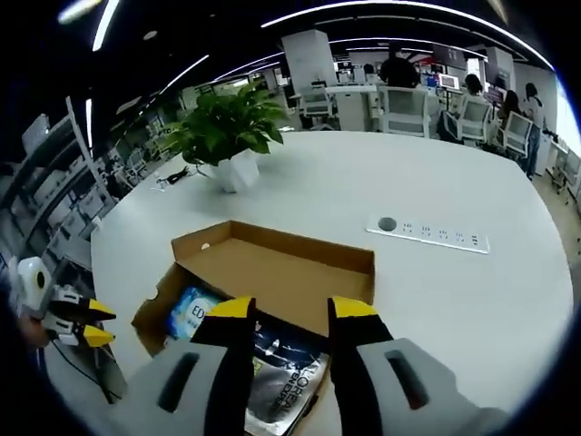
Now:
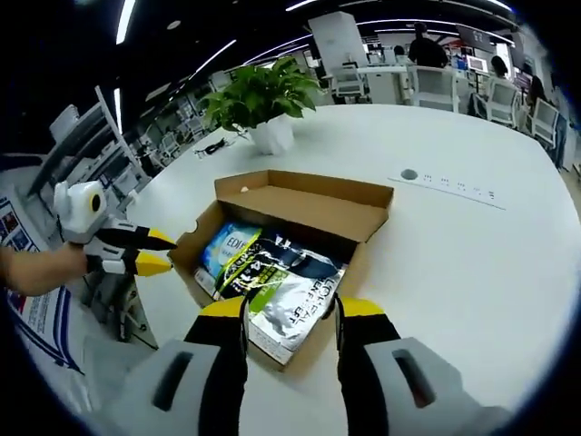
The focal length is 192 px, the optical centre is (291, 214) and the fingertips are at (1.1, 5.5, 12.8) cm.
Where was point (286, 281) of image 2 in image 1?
[262, 371]
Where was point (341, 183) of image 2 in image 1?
[313, 243]
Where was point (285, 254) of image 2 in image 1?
[256, 339]
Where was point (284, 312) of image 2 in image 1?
[264, 402]
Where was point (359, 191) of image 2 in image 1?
[335, 254]
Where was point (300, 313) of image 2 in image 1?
[280, 403]
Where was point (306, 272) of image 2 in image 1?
[281, 362]
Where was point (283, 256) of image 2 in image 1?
[254, 343]
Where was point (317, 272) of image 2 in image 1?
[293, 361]
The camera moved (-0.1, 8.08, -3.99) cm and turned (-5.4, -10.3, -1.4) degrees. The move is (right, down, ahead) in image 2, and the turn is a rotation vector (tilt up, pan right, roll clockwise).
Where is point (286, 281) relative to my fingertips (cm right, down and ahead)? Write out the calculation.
Match in image 1: (262, 371)
Lens distortion: too large to triangulate
Depth by eye ≈ 21.9 cm
Right of the camera ≈ -0.6 cm
Down from the camera ≈ 7.9 cm
Offset = (right, down, depth) - fingertips = (-0.6, 7.9, 21.9) - (1.1, 5.5, 12.8) = (-1.7, 2.4, 9.1) cm
If I closed now, would that point be between the fingertips? no
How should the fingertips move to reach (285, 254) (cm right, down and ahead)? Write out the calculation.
Match in image 1: (256, 339)
Lens distortion: too large to triangulate
Depth by eye ≈ 25.1 cm
Right of the camera = (x - centre x) · depth / focal length = (285 - 291) · 25.1 / 192 = -0.8 cm
Down from the camera = (y - centre y) · depth / focal length = (254 - 214) · 25.1 / 192 = 5.2 cm
Offset = (right, down, depth) - fingertips = (-0.8, 5.2, 25.1) - (1.1, 5.5, 12.8) = (-1.9, -0.3, 12.3) cm
If I closed now, would that point be between the fingertips? no
